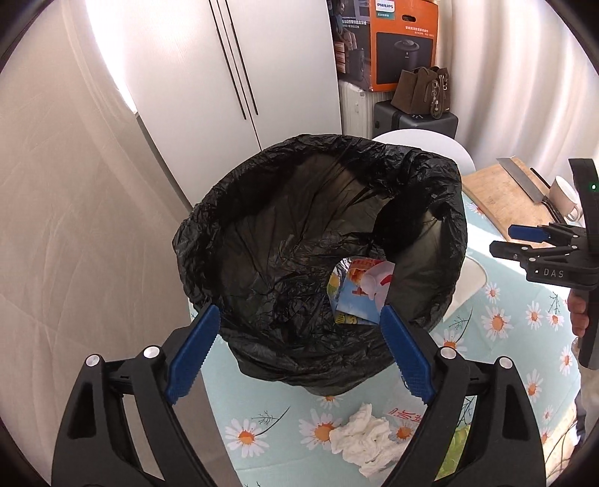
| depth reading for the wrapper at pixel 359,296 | 275 millimetres |
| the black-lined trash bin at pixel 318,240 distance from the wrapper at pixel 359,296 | 122 millimetres |
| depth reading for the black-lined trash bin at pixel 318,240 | 364 millimetres |
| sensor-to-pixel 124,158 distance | 580 millimetres |
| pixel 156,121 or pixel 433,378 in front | Pixel 433,378 |
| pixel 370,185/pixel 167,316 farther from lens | Pixel 167,316 |
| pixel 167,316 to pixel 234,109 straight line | 938 millimetres |
